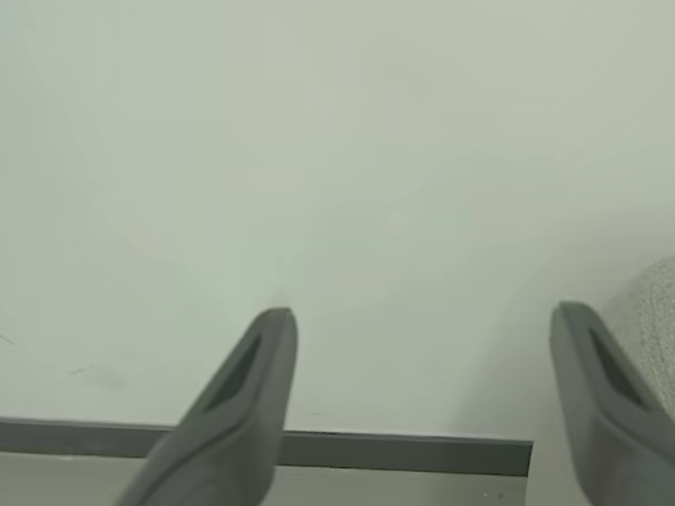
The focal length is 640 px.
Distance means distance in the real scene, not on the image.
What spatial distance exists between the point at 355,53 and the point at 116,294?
10.54 inches

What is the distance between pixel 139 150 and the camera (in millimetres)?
431

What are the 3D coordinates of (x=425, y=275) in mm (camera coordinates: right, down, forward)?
(62, 16, 445)

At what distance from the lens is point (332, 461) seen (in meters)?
0.579

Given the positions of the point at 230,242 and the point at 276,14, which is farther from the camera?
the point at 230,242

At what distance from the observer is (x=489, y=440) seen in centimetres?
53.3

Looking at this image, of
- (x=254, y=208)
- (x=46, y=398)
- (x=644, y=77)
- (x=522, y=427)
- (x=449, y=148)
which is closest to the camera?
(x=644, y=77)

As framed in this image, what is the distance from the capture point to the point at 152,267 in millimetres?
485

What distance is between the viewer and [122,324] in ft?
1.722

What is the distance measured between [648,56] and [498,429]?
317 millimetres

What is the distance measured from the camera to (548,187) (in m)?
0.391

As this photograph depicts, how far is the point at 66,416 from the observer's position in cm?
60.7

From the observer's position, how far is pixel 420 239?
1.412 ft

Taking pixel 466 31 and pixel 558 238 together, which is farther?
pixel 558 238

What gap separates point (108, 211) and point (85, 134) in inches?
2.23

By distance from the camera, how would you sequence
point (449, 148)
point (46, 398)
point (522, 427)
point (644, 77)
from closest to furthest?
point (644, 77) < point (449, 148) < point (522, 427) < point (46, 398)

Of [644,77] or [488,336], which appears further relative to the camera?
[488,336]

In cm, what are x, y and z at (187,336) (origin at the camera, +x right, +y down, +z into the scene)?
(-11.7, 6.7, 52.0)

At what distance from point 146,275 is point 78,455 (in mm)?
251

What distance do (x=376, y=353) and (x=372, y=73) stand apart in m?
0.219

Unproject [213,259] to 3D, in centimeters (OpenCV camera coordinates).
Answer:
(-8.7, 0.6, 47.2)

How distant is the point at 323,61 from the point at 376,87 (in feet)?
0.108

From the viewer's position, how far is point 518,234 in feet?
1.357
